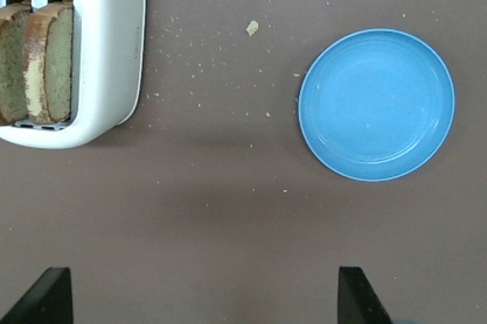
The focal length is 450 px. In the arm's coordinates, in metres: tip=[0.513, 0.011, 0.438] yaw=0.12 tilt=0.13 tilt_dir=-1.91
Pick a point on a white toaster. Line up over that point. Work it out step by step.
White toaster: at (109, 20)
Going straight down, the gripper lands at: (246, 86)
Gap right in the image ~ -0.130 m
Gap up in the image ~ 0.091 m
Image right, in the arm's axes = (cos(yaw), sin(yaw)) = (cos(0.12), sin(0.12)) = (0.993, 0.120)
Image up, in the arm's axes = (-sin(yaw), cos(yaw)) = (-0.120, 0.993)
Move = gap right * image right + gap up * image up = -0.130 * (0.993, 0.120) + 0.091 * (-0.120, 0.993) = (-0.140, 0.075) m
Target = tip + move = (0.513, 0.011) + (-0.140, 0.075) = (0.373, 0.086) m
Length of the move = sqrt((-0.140)**2 + 0.075**2) = 0.159 m
Lined up before the move (within 0.02 m)? 0.159 >= 0.02, so no
